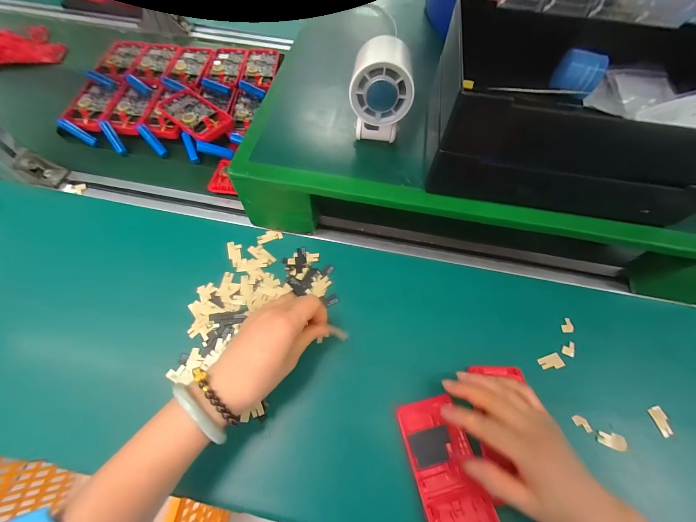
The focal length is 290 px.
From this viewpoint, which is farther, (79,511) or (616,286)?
(616,286)

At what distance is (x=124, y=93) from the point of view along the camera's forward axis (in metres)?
0.503

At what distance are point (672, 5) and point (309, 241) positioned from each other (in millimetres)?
434

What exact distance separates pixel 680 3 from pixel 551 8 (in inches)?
4.26

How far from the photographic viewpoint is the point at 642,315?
0.369m

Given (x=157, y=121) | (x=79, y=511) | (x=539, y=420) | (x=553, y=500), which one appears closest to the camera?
(x=79, y=511)

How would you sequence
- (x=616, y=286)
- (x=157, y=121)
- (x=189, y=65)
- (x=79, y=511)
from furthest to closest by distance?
1. (x=189, y=65)
2. (x=157, y=121)
3. (x=616, y=286)
4. (x=79, y=511)

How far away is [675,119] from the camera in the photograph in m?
0.249

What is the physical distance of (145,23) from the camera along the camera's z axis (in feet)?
2.028

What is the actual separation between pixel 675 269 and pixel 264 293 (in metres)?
0.480

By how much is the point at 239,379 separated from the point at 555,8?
457 mm

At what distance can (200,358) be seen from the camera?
0.329 m

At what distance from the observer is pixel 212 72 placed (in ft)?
1.772

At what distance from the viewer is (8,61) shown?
554 millimetres

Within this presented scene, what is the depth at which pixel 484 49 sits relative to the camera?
1.174 ft

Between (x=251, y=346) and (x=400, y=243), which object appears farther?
(x=400, y=243)

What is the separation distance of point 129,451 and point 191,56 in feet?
2.118

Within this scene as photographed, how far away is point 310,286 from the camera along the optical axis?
373 millimetres

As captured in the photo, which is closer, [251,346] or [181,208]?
[251,346]

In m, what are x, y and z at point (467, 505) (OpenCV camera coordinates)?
(0.114, 0.234, 0.281)

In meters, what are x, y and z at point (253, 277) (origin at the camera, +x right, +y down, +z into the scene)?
(-0.121, 0.021, 0.377)

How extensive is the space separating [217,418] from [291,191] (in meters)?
0.229

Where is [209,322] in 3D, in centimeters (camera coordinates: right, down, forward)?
(-16.4, 7.3, 34.9)
